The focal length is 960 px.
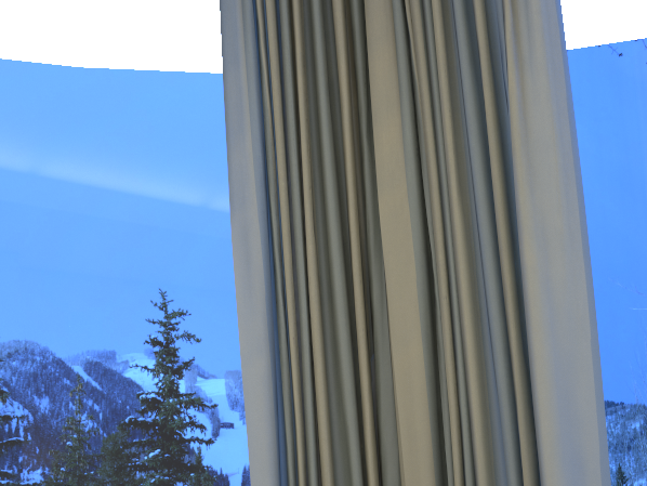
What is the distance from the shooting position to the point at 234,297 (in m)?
1.66

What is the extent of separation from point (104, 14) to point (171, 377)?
2.23 feet

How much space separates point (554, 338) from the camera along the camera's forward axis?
1289 millimetres

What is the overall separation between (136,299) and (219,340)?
0.16 m

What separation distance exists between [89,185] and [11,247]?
0.18m

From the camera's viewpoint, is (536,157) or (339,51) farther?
(339,51)

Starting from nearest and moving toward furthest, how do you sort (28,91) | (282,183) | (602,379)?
(602,379)
(282,183)
(28,91)

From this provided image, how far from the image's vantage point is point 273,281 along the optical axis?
159cm

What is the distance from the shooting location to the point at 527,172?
4.42 ft

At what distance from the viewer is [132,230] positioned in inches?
66.6

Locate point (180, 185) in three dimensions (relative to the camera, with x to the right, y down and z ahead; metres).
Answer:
(-0.25, -0.10, 1.71)

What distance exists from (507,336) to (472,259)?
13 cm

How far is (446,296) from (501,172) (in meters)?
0.20

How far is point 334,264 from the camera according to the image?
1548mm

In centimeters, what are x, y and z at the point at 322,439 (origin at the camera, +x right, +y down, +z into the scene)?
(0, 31, 148)

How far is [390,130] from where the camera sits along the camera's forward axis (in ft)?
5.06

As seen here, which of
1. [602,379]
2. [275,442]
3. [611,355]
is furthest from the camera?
[275,442]

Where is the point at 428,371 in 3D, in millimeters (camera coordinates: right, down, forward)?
(158, 193, 1434)

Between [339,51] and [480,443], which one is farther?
[339,51]

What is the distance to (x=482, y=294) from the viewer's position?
56.1 inches

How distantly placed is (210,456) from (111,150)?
0.57 m

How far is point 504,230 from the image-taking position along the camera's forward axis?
1.38 metres

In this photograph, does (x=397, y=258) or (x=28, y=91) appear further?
(x=28, y=91)
